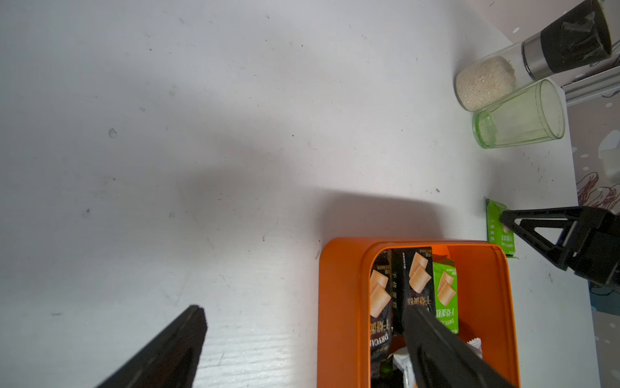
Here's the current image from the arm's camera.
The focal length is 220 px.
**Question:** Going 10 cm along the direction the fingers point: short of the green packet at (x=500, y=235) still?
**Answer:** yep

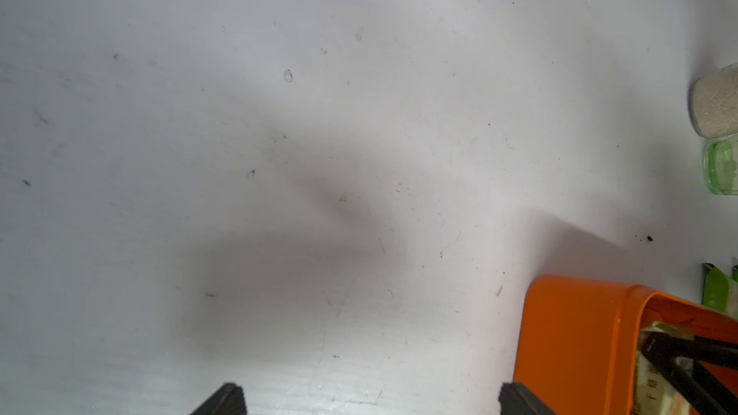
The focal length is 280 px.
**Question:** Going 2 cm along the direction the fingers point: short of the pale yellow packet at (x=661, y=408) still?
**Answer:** yep

